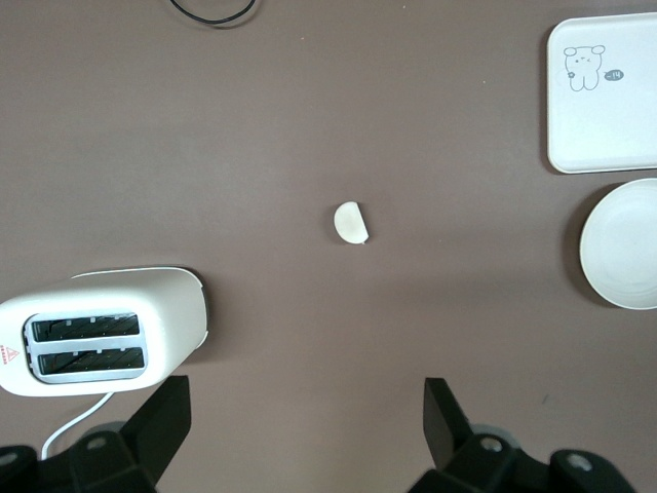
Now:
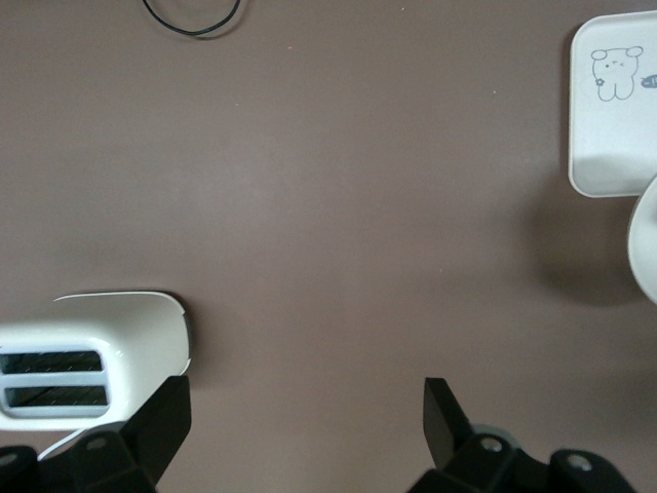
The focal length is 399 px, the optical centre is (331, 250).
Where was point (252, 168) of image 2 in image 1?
[267, 149]
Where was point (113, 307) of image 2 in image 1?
[138, 279]
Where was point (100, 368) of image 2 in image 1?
[136, 330]
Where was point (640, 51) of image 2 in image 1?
[602, 50]
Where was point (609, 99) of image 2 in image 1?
[579, 89]
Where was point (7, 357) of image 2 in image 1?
[39, 326]
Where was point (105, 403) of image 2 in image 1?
[141, 365]
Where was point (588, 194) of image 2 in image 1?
[566, 171]
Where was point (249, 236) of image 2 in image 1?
[265, 213]
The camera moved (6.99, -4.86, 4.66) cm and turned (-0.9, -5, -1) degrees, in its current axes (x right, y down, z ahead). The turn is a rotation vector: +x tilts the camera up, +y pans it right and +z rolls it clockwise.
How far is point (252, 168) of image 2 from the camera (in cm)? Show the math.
Same point in image 1: (267, 149)
Lens distortion: small
With the camera's turn undone = (267, 149) rotated by (0.9, 5, 1) degrees = (304, 143)
Shift in x = 304 - 252 = 52 px
Pixels from centre = 304 - 331 = -27 px
Depth = (focal length * move right - pixels from centre * move ahead) / shift = (399 * 6.99 - (-27) * 4.66) / 52 = (2789.01 - (-125.82)) / 52 = 2914.83 / 52 = 56.1 cm
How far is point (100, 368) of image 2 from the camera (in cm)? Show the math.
Same point in image 1: (136, 330)
Lens distortion: small
With the camera's turn undone = (136, 330) rotated by (0.9, 5, 1) degrees = (177, 318)
Shift in x = 177 - 100 = 77 px
Pixels from centre = 177 - 331 = -154 px
Depth = (focal length * move right - pixels from centre * move ahead) / shift = (399 * 6.99 - (-154) * 4.66) / 77 = (2789.01 - (-717.64)) / 77 = 3506.65 / 77 = 45.5 cm
